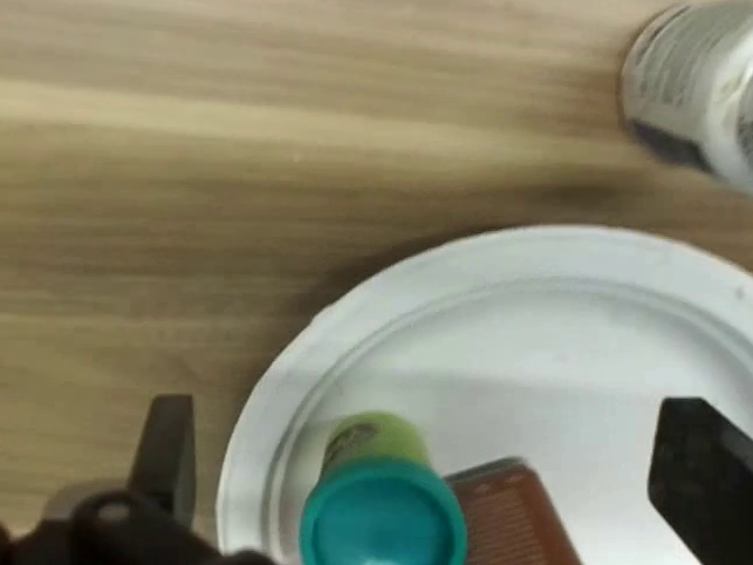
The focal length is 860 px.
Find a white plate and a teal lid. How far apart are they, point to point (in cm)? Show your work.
White plate: at (524, 339), depth ≈ 29.2 cm
Teal lid: at (383, 538), depth ≈ 26.2 cm
Gap in the image plane ≈ 7.9 cm
Depth gap = 29.2 − 26.2 = 3.0 cm
Distance = √(gap in the image plane² + depth gap²) = √(7.9² + 3.0²) = 8.5 cm
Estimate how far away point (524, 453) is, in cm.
31.0
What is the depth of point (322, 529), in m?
0.262
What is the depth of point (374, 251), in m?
0.286
